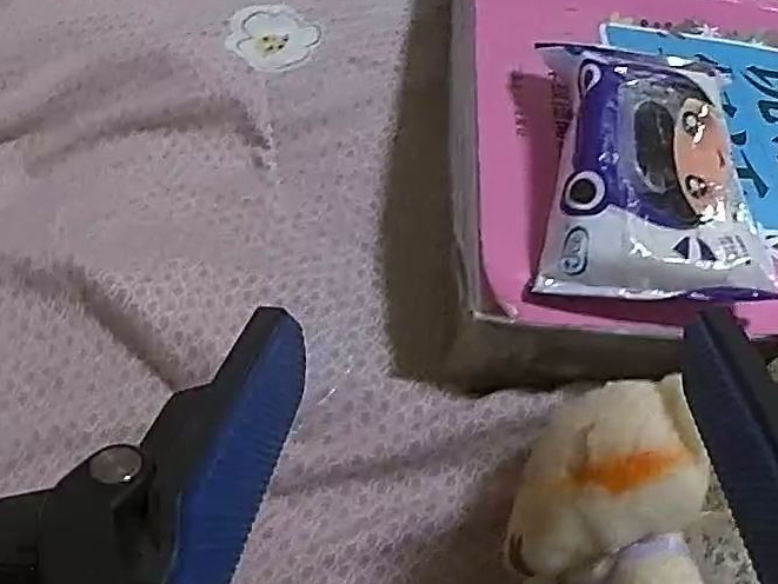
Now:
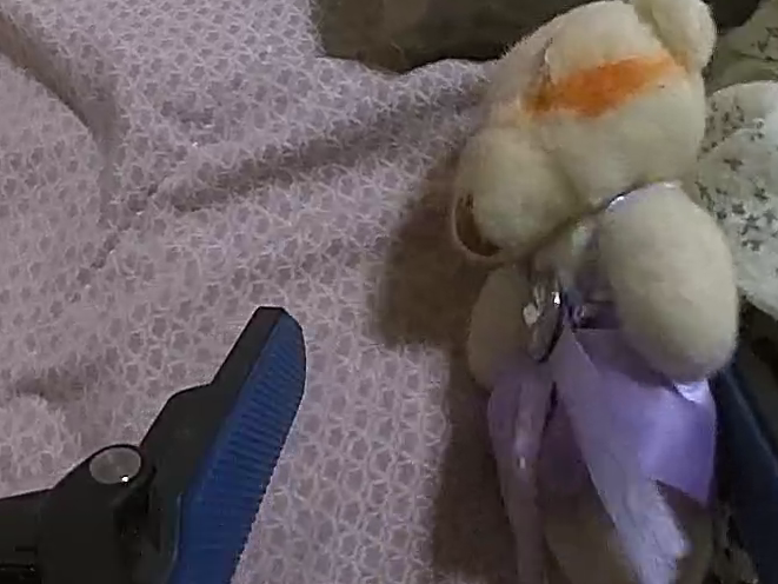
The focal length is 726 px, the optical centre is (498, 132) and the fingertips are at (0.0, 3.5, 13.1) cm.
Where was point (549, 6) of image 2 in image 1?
[593, 357]
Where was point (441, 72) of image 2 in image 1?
[500, 403]
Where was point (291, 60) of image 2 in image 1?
[371, 377]
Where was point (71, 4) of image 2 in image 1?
[164, 289]
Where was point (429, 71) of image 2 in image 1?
[490, 401]
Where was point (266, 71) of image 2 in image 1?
[350, 387]
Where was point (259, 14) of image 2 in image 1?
[339, 324]
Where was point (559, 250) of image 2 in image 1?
[583, 575]
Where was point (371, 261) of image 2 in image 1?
[435, 549]
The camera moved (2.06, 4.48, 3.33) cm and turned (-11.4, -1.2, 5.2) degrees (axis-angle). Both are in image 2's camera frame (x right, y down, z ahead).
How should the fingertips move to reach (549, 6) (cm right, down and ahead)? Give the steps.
Match in image 1: (593, 357)
Lens distortion: small
With the camera's turn undone = (593, 357) rotated by (11.4, 1.2, -5.2) degrees = (617, 197)
Disparity in y = 197 - 6 = 191 px
Pixels from centre = 197 - 132 = 65 px
Depth = (focal length × move down - pixels from centre × move ahead) / disparity = (726 × 4.48 - 65 × 3.33) / 191 = (3252.48 - 216.45) / 191 = 3036.03 / 191 = 15.9 cm
Right of the camera = (x - centre x) × depth / focal length = (549 - 498) × 15.9 / 726 = 1.1 cm
Down from the camera = (y - centre y) × depth / focal length = (6 - 132) × 15.9 / 726 = -2.8 cm
Offset = (right, down, depth) - fingertips = (1.1, -2.8, 15.9) - (0.0, 3.5, 13.1) = (1.1, -6.3, 2.8) cm
Would closing now pinch that exact spot? no
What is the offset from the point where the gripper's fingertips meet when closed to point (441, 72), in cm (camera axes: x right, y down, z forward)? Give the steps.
Match in image 1: (500, 403)
Lens distortion: too large to triangulate
Depth by eye ≈ 15.2 cm
Right of the camera = (x - centre x) × depth / focal length = (441 - 498) × 15.2 / 726 = -1.2 cm
Down from the camera = (y - centre y) × depth / focal length = (72 - 132) × 15.2 / 726 = -1.3 cm
Offset = (right, down, depth) - fingertips = (-1.2, -1.3, 15.2) - (0.0, 3.5, 13.1) = (-1.2, -4.8, 2.1) cm
Would closing now pinch that exact spot? no
